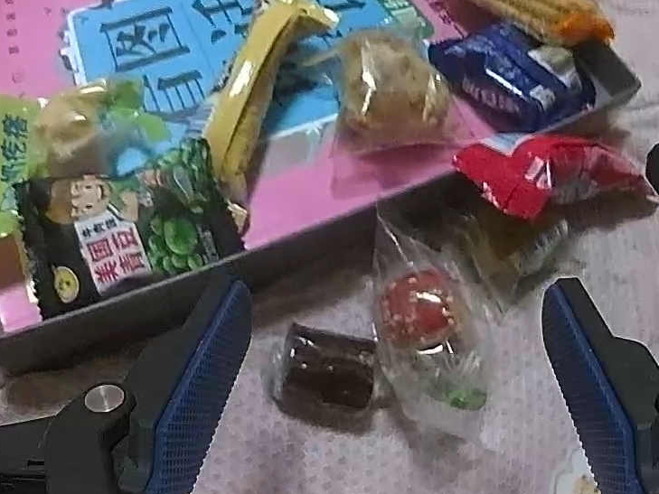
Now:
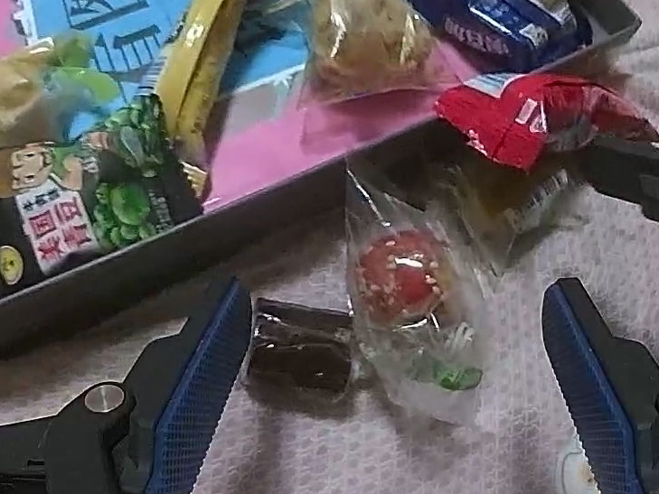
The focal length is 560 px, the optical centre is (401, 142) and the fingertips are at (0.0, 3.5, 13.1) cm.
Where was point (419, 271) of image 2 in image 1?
[437, 304]
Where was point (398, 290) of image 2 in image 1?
[417, 320]
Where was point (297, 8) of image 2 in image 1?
[329, 63]
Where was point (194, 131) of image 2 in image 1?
[238, 173]
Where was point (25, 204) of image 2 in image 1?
[84, 231]
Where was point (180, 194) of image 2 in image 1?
[224, 229]
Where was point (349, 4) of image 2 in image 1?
[378, 65]
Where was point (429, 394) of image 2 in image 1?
[441, 411]
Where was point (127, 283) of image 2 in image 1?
[174, 307]
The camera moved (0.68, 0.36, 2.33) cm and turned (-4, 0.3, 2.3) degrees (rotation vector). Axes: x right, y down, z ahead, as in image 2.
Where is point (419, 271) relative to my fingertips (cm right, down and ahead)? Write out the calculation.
In image 1: (437, 304)
Lens distortion: small
Corrected for the turn = (437, 304) rotated by (4, -0.3, -2.3) degrees = (439, 261)
Disparity in x = 439 − 419 = 20 px
Pixels from centre = 439 − 401 = 38 px
Depth = (focal length × move right − pixels from centre × move ahead) ÷ disparity = (560 × 0.68 − 38 × 2.33) ÷ 20 = (380.8 − 88.54) ÷ 20 = 292.26 ÷ 20 = 14.6 cm
Right of the camera = (x − centre x) × depth ÷ focal length = (419 − 401) × 14.6 ÷ 560 = 0.5 cm
Down from the camera = (y − centre y) × depth ÷ focal length = (271 − 142) × 14.6 ÷ 560 = 3.4 cm
From the fingertips = (right, down, depth) − fingertips = (0.5, 3.4, 14.6) − (0.0, 3.5, 13.1) = (0.5, -0.1, 1.5) cm
Between the fingers? no
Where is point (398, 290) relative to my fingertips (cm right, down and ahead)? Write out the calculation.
In image 1: (417, 320)
Lens distortion: small
Corrected for the turn = (417, 320) rotated by (4, -0.3, -2.3) degrees = (420, 277)
Disparity in x = 420 − 398 = 22 px
Pixels from centre = 420 − 401 = 19 px
Depth = (focal length × move right − pixels from centre × move ahead) ÷ disparity = (560 × 0.68 − 19 × 2.33) ÷ 22 = (380.8 − 44.27) ÷ 22 = 336.53 ÷ 22 = 15.3 cm
Right of the camera ≈ -0.1 cm
Down from the camera ≈ 4.2 cm
From the fingertips = (right, down, depth) − fingertips = (-0.1, 4.2, 15.3) − (0.0, 3.5, 13.1) = (-0.1, 0.7, 2.2) cm
Between the fingers? no
